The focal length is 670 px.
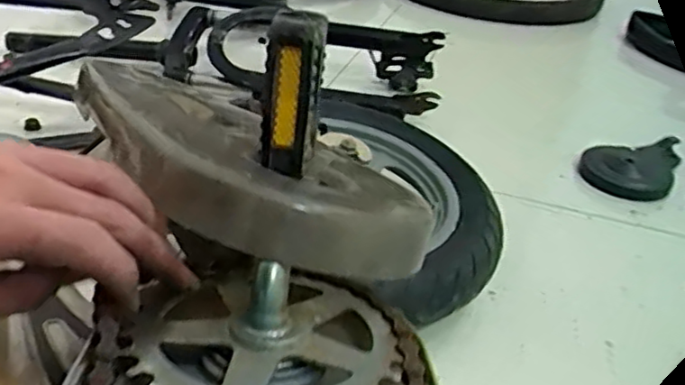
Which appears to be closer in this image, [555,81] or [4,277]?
[4,277]

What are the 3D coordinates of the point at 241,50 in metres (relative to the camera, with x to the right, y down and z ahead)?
(-0.156, -0.218, 1.022)

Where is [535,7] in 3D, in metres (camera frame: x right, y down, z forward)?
(0.401, -0.383, 1.383)

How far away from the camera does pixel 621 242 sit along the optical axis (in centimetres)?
70.2

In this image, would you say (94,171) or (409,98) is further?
(409,98)

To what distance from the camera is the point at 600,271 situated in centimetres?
65.2

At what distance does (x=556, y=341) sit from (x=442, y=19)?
3.242 ft

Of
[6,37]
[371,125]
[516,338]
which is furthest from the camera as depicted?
[6,37]

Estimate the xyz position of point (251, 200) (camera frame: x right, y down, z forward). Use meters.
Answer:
(-0.036, 0.003, 0.263)

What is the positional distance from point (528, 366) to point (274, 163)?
1.085 ft

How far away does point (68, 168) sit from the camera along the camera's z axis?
27.0 cm

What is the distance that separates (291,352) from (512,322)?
364mm

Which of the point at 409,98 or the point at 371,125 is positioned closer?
the point at 371,125

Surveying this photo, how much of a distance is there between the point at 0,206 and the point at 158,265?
0.067 meters

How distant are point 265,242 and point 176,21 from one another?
93.3 cm

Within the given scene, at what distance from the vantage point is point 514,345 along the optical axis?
0.549m

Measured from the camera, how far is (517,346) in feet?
1.802

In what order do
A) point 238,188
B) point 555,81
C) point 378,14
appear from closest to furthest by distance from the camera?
point 238,188 → point 555,81 → point 378,14

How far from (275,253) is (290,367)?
1.75 inches

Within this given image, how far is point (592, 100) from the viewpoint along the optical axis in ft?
4.110

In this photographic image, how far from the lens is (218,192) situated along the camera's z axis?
27.0 centimetres

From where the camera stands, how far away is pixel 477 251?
53.8cm

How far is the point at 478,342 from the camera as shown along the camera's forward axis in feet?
1.800
